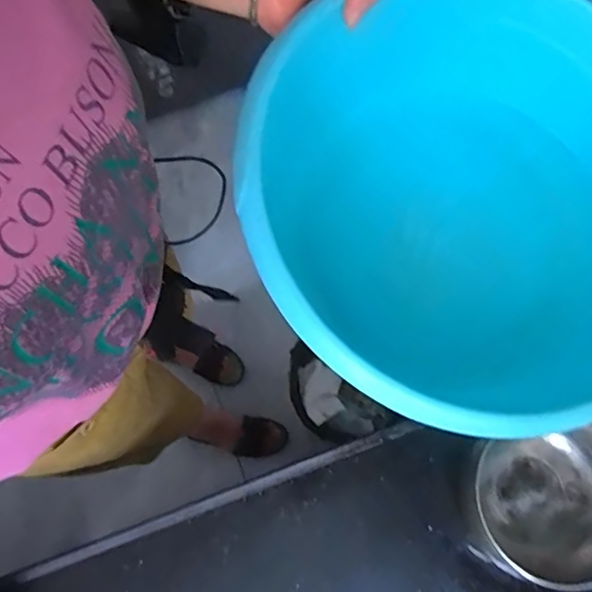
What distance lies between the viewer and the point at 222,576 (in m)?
0.546

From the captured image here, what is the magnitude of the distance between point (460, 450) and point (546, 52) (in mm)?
373

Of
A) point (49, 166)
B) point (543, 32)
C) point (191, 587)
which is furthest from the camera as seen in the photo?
point (191, 587)

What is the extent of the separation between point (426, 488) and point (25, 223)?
0.454 meters

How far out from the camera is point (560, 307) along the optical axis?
0.417 m

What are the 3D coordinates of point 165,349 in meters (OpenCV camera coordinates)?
(-0.126, 0.054, 0.561)

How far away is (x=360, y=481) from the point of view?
1.858ft

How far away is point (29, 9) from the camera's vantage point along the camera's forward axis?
248 millimetres

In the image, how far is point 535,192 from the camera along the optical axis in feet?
1.493

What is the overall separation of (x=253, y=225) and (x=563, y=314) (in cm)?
24.8

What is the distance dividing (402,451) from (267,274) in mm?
329

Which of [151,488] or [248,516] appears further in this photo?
[151,488]

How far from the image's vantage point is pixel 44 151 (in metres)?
0.265

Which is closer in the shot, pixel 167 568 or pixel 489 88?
pixel 489 88

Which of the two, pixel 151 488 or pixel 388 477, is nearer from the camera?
pixel 388 477

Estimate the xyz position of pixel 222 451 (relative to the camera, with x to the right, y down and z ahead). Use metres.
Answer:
(-0.170, 0.369, 1.319)

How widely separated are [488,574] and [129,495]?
0.861 metres

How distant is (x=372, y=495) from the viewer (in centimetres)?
56.0

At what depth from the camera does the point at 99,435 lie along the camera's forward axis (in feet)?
2.034

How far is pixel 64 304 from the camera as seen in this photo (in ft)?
0.971

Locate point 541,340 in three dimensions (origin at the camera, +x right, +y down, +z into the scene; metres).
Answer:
(0.186, 0.034, 0.411)

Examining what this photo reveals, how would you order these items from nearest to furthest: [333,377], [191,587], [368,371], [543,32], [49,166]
[49,166], [368,371], [543,32], [191,587], [333,377]

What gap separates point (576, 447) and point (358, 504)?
0.764 ft
